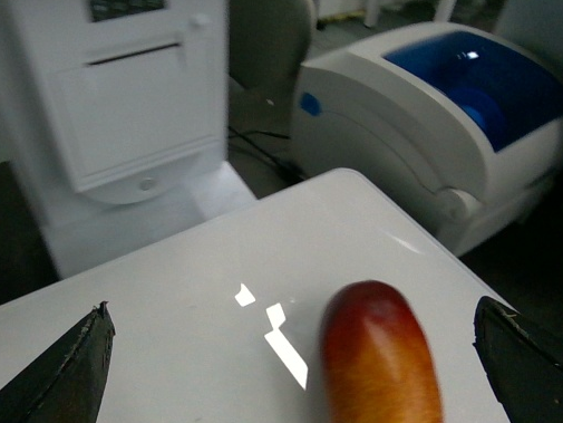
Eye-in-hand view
Prompt: In terms of horizontal position, is the mango located at <379, 381> to the right of the gripper? Yes or no?
Response: yes

Prompt: Would the gripper fingertips undershoot the mango located at <379, 381> given a forward move of 0.1 meters? Yes or no?
Response: no

Prompt: How must the mango located at <379, 381> translate in the camera frame (left/right, up/down, forward/back) to arrive where the scale located at <134, 102> is?
Response: 0.143 meters to the left, 0.159 meters up and 0.084 meters forward

